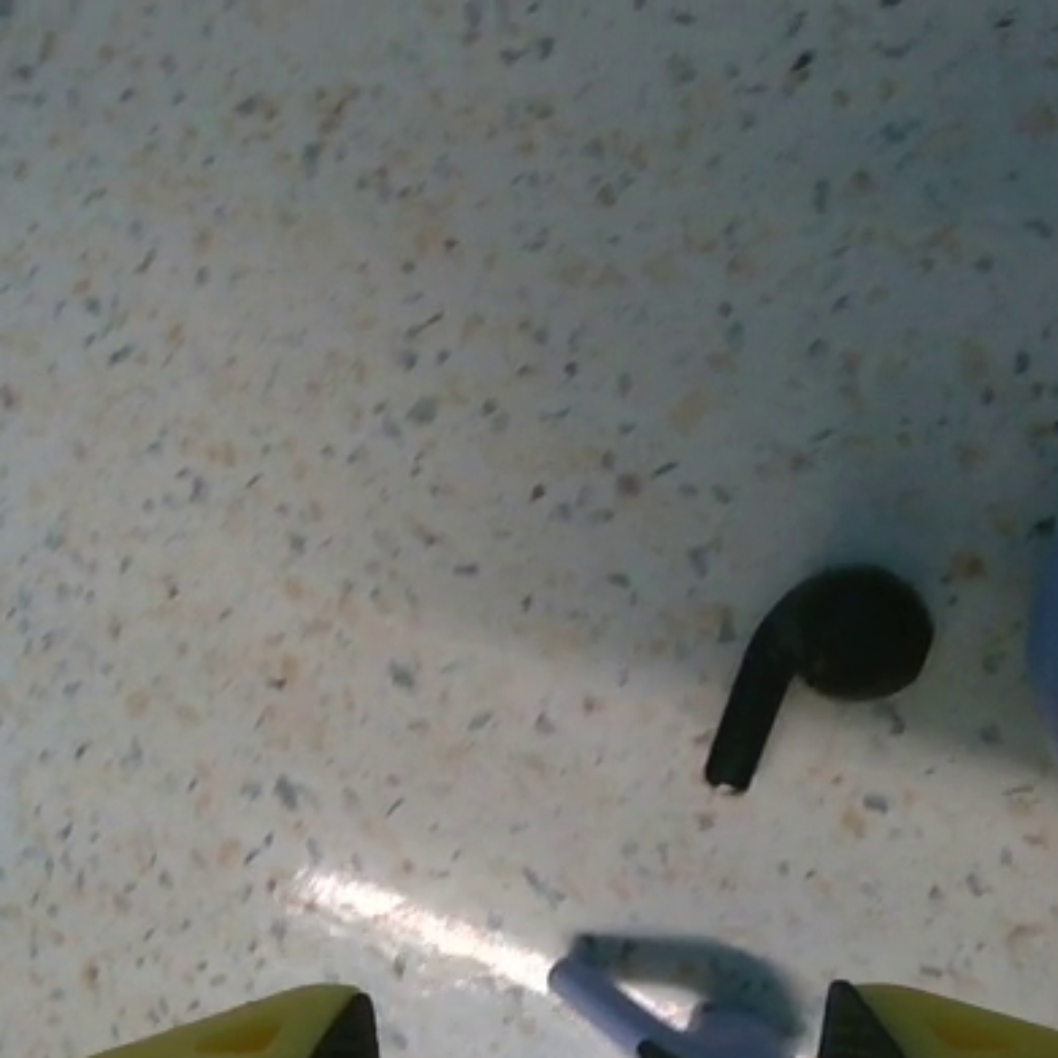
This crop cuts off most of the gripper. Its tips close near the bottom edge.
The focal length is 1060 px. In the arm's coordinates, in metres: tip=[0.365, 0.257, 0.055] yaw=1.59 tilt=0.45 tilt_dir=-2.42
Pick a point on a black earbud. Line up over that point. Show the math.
Black earbud: pixel (826, 661)
Where the gripper would land: (700, 874)
Offset right in the picture ~ 0.017 m
Offset up in the picture ~ 0.029 m
Picture right, in the arm's axes = (cos(yaw), sin(yaw)) = (cos(1.59), sin(1.59)) = (-0.019, 1.000)
Picture up, in the arm's axes = (-sin(yaw), cos(yaw)) = (-1.000, -0.019)
Move = offset right * picture right + offset up * picture up = 0.017 * (-0.019, 1.000) + 0.029 * (-1.000, -0.019) = (-0.029, 0.016) m
Goal = tip + move = (0.365, 0.257) + (-0.029, 0.016) = (0.336, 0.273) m
Length of the move = sqrt((-0.029)**2 + 0.016**2) = 0.033 m
Lined up before the move (within 0.02 m)? 0.033 >= 0.02, so no
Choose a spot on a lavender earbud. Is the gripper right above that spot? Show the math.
Lavender earbud: pixel (688, 1040)
Where the gripper would land: (700, 874)
Offset right in the picture ~ 0.002 m
Offset up in the picture ~ -0.018 m
Picture right, in the arm's axes = (cos(yaw), sin(yaw)) = (cos(1.59), sin(1.59)) = (-0.019, 1.000)
Picture up, in the arm's axes = (-sin(yaw), cos(yaw)) = (-1.000, -0.019)
Move = offset right * picture right + offset up * picture up = 0.002 * (-0.019, 1.000) + (-0.018) * (-1.000, -0.019) = (0.018, 0.002) m
Goal = tip + move = (0.365, 0.257) + (0.018, 0.002) = (0.383, 0.259) m
Length of the move = sqrt(0.018**2 + 0.002**2) = 0.018 m
Lined up (within 0.02 m)? 0.018 < 0.02, so yes
